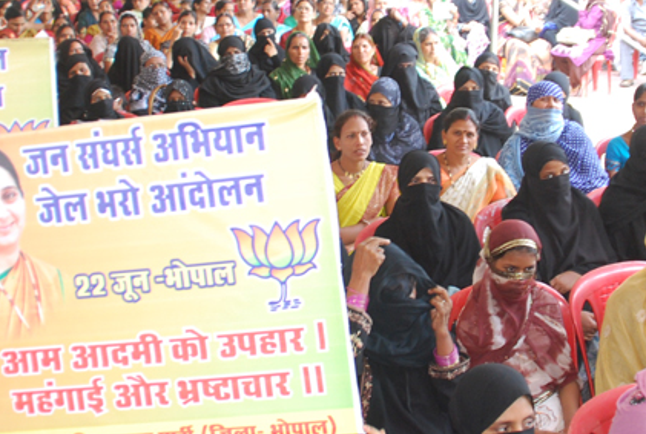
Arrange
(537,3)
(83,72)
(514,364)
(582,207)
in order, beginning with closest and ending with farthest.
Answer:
(514,364), (582,207), (83,72), (537,3)

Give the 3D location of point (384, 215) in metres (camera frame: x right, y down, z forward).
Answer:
(0.33, -0.01, 5.22)

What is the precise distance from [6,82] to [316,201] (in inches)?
54.2

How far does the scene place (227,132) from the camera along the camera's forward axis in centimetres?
203

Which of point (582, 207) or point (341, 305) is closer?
point (341, 305)

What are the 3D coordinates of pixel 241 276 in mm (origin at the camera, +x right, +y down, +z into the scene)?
(-167, 123, 2065)

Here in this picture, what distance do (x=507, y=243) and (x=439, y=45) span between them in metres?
5.13

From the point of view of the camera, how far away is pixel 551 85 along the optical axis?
5.40 metres

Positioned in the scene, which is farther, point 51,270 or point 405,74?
point 405,74

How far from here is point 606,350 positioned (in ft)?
11.3

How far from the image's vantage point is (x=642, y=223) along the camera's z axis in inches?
180

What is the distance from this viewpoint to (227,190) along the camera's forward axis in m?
2.05

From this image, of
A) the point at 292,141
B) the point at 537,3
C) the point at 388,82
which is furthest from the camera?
the point at 537,3

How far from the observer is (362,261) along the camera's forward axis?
3.43 metres

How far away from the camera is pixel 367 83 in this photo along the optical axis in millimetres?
7730

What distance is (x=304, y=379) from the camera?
2.06m

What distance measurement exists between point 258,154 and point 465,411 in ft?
2.91

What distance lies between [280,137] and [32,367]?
0.71m

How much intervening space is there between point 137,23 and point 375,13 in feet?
10.8

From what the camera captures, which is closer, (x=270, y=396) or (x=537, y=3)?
(x=270, y=396)

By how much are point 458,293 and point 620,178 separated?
132 cm

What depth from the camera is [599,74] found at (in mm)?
12341

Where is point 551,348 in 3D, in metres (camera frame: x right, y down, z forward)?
(0.82, 0.47, 3.47)
